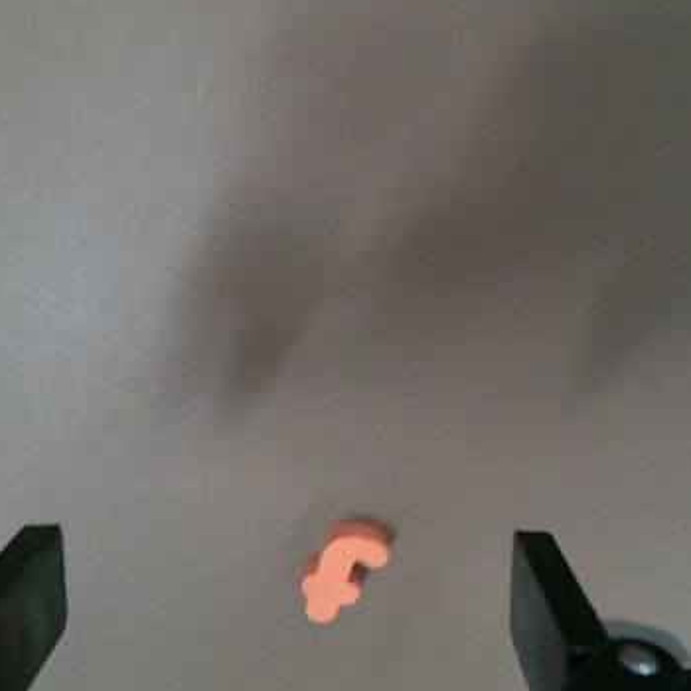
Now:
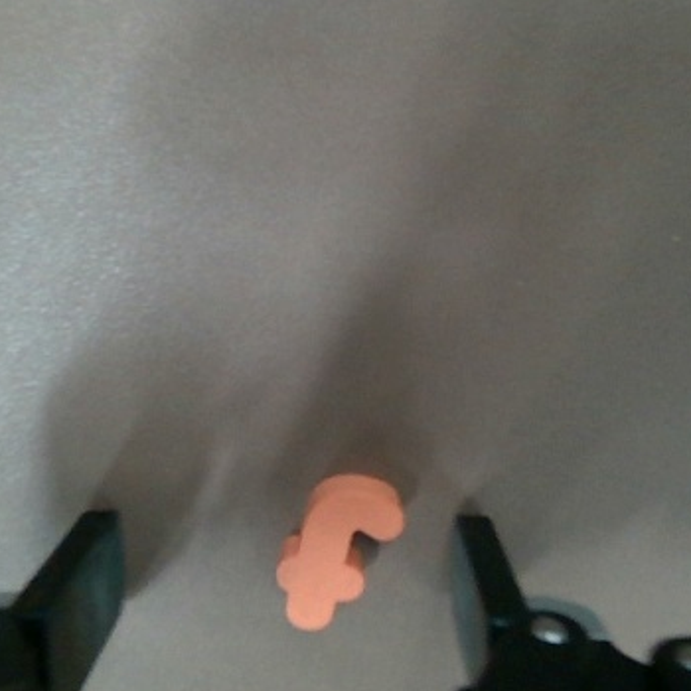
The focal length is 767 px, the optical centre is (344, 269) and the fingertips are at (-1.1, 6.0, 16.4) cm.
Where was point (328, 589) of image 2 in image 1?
[333, 598]
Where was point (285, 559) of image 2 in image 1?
[304, 576]
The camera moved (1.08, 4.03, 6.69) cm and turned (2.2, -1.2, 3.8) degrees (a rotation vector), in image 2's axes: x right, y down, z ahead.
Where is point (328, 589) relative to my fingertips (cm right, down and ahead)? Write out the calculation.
In image 1: (333, 598)
Lens distortion: small
With the camera's turn undone = (333, 598) rotated by (-2.2, 1.2, -3.8) degrees = (372, 633)
Disparity in x = 372 − 328 = 44 px
Pixels from centre = 372 − 344 = 28 px
Depth = (focal length × move right − pixels from centre × move ahead) ÷ disparity = (767 × 1.08 − 28 × 6.69) ÷ 44 = (828.36 − 187.32) ÷ 44 = 641.04 ÷ 44 = 14.6 cm
Right of the camera = (x − centre x) × depth ÷ focal length = (328 − 344) × 14.6 ÷ 767 = -0.3 cm
Down from the camera = (y − centre y) × depth ÷ focal length = (589 − 269) × 14.6 ÷ 767 = 6.1 cm
From the fingertips = (right, down, depth) − fingertips = (-0.3, 6.1, 14.6) − (-1.1, 6.0, 16.4) = (0.8, 0.1, -1.8) cm
Would closing now pinch that exact spot? yes
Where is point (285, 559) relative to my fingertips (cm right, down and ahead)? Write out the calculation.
In image 1: (304, 576)
Lens distortion: small
With the camera's turn undone = (304, 576) rotated by (-2.2, 1.2, -3.8) degrees = (341, 612)
Disparity in x = 341 − 285 = 56 px
Pixels from centre = 341 − 344 = -3 px
Depth = (focal length × move right − pixels from centre × move ahead) ÷ disparity = (767 × 1.08 − (-3) × 6.69) ÷ 56 = (828.36 − (-20.07)) ÷ 56 = 848.43 ÷ 56 = 15.2 cm
Right of the camera = (x − centre x) × depth ÷ focal length = (285 − 344) × 15.2 ÷ 767 = -1.2 cm
Down from the camera = (y − centre y) × depth ÷ focal length = (559 − 269) × 15.2 ÷ 767 = 5.7 cm
From the fingertips = (right, down, depth) − fingertips = (-1.2, 5.7, 15.2) − (-1.1, 6.0, 16.4) = (-0.1, -0.3, -1.2) cm
Would closing now pinch that exact spot? yes
